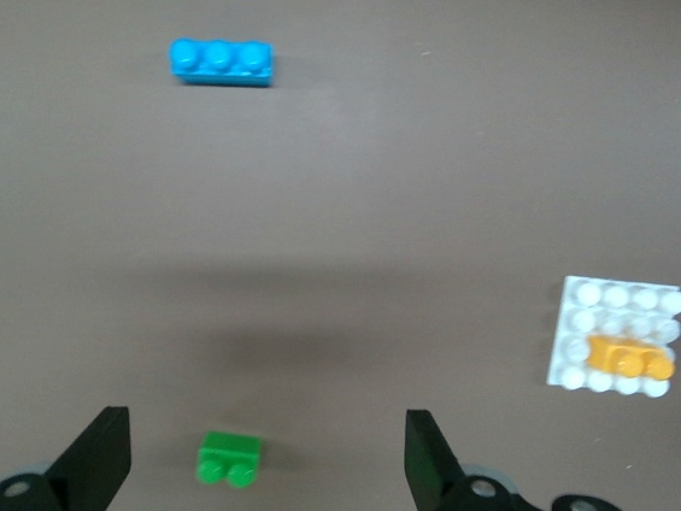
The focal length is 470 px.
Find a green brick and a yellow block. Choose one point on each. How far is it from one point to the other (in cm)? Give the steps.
Green brick: at (232, 458), depth ~ 49.7 cm
Yellow block: at (629, 359), depth ~ 48.9 cm
Offset across the image ~ 43.5 cm
Depth offset = 49.7 - 48.9 = 0.8 cm
Straight-line distance = sqrt(offset across the image**2 + depth offset**2) = sqrt(43.5**2 + 0.8**2) = 43.5 cm
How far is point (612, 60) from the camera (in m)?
0.489
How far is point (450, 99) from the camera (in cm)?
49.2
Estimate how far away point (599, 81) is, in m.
0.491
